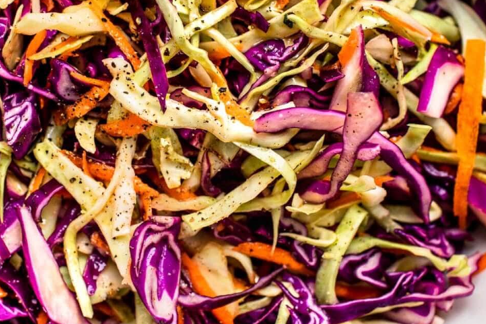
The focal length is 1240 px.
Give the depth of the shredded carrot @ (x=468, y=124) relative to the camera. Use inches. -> Looking through the camera, the shredded carrot @ (x=468, y=124) is about 13.6 inches away.
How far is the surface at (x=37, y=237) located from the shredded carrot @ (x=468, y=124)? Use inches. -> From the surface at (x=37, y=237) to the shredded carrot @ (x=468, y=124) it is 4.9 inches.
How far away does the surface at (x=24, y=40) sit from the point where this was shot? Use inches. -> Along the camera's viewing axis, the surface at (x=24, y=40) is 13.2 inches out.
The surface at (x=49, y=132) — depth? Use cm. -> Looking through the camera, the surface at (x=49, y=132) is about 33.9 centimeters away.
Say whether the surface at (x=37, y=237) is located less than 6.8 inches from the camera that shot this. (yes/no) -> No
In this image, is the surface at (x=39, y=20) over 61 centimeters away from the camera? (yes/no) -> No
